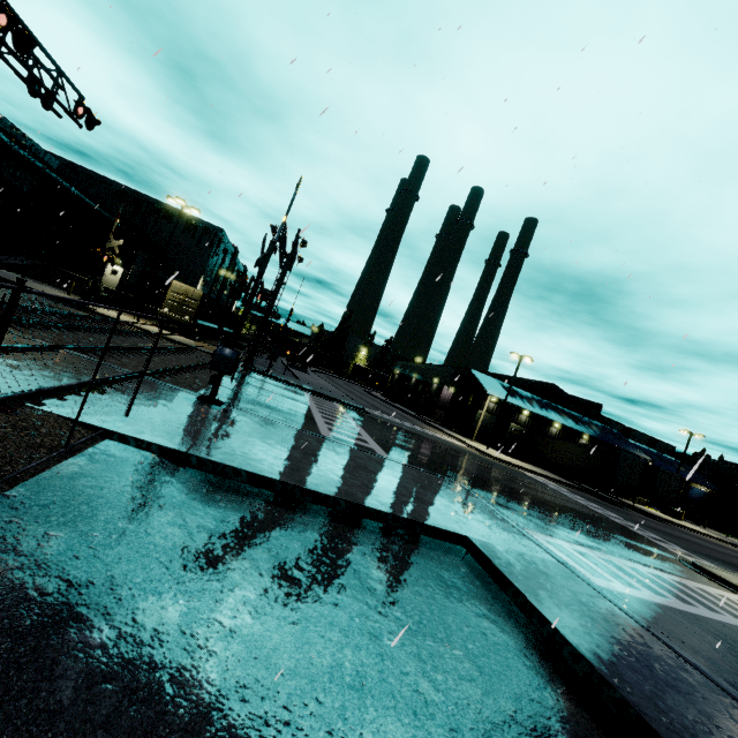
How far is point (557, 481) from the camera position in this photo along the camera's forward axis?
1291 inches

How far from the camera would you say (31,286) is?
24.1m

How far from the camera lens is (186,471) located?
253 inches

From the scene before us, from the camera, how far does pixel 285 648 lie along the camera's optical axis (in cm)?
366

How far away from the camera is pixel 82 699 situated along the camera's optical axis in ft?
8.05

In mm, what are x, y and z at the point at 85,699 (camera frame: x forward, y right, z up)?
(2467, -1892, -2209)

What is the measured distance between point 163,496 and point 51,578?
222cm

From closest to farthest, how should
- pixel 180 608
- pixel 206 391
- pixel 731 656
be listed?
1. pixel 180 608
2. pixel 731 656
3. pixel 206 391

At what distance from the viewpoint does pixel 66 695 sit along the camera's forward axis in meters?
2.41

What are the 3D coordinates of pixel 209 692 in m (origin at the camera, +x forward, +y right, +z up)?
(2.94, -1.27, -2.57)

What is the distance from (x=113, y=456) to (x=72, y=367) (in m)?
4.87

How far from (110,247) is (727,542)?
201 feet

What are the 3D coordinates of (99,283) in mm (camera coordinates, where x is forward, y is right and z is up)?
(24141, -17615, 5620)

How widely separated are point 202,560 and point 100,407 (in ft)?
14.5

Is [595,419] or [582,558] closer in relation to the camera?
[582,558]

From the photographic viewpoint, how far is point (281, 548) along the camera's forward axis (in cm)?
545

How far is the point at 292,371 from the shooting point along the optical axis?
4097 cm

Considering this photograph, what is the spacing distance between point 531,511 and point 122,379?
14744 millimetres

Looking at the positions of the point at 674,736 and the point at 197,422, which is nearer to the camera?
the point at 674,736

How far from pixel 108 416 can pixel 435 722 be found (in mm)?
6663

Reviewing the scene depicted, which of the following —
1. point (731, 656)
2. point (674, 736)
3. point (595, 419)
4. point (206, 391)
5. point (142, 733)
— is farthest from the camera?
point (595, 419)

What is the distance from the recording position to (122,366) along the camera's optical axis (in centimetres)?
1171

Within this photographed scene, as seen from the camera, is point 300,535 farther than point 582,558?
No
